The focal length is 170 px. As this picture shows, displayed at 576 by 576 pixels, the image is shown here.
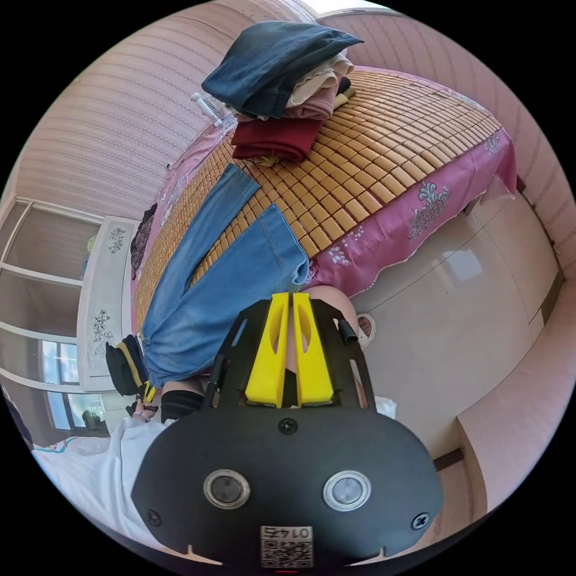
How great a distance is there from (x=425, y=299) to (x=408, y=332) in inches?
7.14

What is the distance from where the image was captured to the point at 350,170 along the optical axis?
0.28 metres

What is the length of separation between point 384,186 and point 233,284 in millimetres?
412

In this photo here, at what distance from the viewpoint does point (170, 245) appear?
0.80 meters

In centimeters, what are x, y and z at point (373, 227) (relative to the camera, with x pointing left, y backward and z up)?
(-15.7, -28.1, 12.8)

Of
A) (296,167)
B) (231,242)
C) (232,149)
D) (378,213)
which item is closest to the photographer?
(378,213)

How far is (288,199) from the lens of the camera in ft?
1.20

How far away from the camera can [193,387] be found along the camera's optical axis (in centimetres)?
63.1

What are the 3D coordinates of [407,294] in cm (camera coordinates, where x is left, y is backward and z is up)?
(-57.9, -71.3, 0.1)

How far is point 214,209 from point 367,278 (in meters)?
0.57

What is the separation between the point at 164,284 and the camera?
0.72m

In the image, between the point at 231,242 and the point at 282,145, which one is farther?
the point at 231,242

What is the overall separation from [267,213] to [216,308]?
29.6 centimetres

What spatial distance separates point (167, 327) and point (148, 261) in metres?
0.88

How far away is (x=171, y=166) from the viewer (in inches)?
56.53

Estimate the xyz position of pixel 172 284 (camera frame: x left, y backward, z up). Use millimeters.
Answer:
(528, -649, 46)

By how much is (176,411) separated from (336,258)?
75.2 cm

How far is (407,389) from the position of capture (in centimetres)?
64.3

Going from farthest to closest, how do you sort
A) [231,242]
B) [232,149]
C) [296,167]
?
[232,149], [231,242], [296,167]

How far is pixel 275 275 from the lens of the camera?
1.192 feet

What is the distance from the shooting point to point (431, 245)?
0.66 metres

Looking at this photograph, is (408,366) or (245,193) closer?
(245,193)

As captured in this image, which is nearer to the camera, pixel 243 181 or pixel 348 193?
pixel 348 193
